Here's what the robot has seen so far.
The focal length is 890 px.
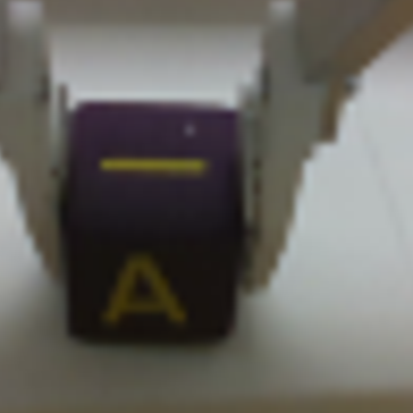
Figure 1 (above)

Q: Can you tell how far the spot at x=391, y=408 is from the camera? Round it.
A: About 4 in
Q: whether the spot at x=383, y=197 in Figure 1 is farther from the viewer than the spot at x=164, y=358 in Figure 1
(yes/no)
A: Yes
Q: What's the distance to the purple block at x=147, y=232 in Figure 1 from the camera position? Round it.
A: About 6 in
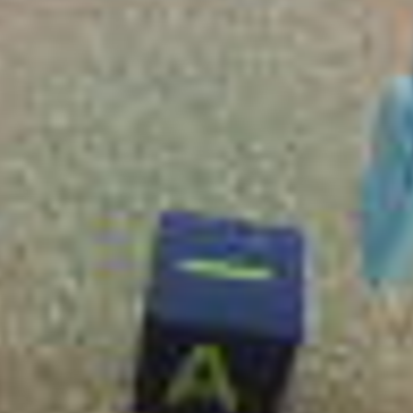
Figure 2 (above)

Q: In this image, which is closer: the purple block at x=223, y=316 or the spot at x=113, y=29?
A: The purple block at x=223, y=316
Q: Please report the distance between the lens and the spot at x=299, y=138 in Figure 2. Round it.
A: About 12 in
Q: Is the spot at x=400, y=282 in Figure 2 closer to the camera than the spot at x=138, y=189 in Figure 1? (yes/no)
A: No
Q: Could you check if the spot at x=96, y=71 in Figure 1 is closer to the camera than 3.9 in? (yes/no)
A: No
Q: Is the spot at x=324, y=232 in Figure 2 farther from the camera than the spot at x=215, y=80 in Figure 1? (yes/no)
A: Yes
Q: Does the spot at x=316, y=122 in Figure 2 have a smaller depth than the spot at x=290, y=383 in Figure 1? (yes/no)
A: No
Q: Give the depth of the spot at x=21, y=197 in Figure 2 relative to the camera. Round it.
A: About 11 in
